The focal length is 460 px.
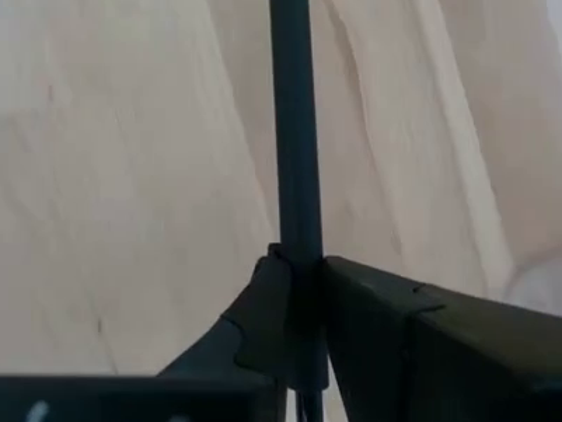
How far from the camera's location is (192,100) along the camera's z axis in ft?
0.589

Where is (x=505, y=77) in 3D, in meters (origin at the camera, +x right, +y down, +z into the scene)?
(0.096, -0.057, 0.201)

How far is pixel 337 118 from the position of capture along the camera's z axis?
0.619 feet

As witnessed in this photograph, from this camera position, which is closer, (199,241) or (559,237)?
(199,241)

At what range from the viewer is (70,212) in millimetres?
172

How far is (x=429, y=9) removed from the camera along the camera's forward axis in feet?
0.642

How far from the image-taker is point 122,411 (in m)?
0.035

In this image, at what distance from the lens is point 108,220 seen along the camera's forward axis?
0.174 meters

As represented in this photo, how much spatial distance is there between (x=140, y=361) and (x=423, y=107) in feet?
0.505

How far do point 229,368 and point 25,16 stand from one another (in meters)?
0.172

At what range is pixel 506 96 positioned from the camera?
0.201 meters

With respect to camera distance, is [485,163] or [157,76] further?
[485,163]

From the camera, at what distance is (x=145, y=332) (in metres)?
0.176

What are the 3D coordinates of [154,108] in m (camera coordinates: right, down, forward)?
(-0.050, -0.040, 0.177)

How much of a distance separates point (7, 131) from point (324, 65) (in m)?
0.127

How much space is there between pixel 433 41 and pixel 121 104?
0.132 m

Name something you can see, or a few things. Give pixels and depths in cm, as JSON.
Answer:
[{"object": "thin dark pen", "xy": [292, 161], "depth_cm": 10.5}]

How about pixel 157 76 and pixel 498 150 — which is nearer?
pixel 157 76
